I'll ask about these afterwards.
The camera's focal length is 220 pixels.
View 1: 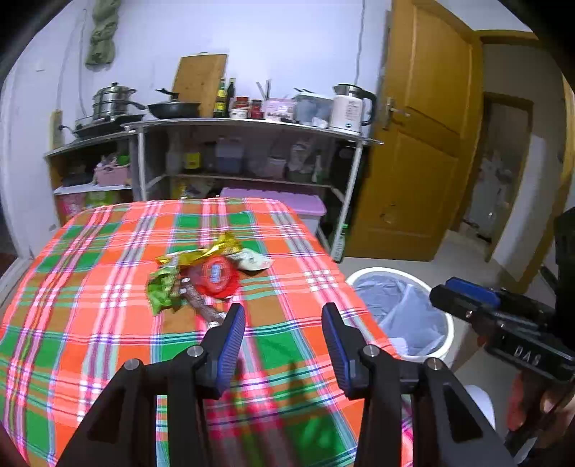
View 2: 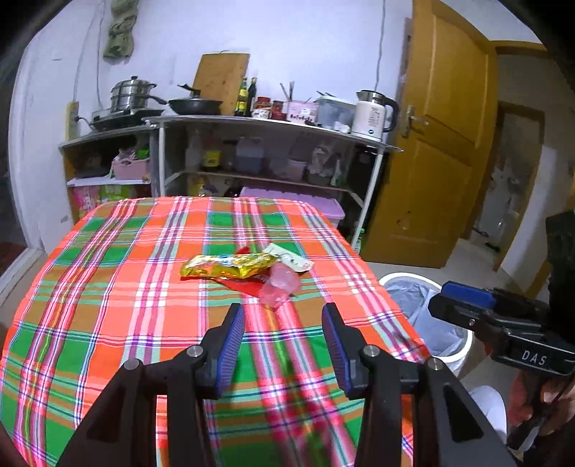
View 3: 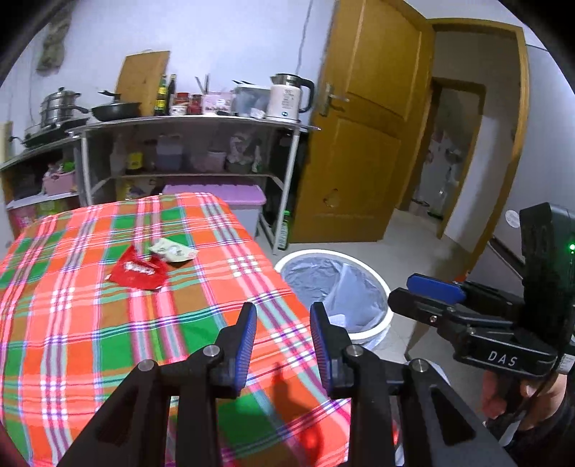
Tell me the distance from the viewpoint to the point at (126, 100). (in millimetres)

approx. 772 millimeters

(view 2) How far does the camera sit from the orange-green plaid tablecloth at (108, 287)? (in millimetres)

approx. 227 millimeters

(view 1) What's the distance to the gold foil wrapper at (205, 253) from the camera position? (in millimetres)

approx. 268 millimeters

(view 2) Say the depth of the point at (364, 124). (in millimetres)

approx. 808 millimeters

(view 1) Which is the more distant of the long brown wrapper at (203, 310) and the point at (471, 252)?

the point at (471, 252)

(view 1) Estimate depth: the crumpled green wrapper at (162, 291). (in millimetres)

approx. 234 millimeters

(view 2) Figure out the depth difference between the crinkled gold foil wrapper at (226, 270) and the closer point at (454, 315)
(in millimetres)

approx. 159 millimeters

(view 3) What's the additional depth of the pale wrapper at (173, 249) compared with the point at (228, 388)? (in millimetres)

approx. 268 millimeters

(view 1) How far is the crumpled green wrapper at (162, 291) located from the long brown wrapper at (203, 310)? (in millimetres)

approx. 57 millimeters

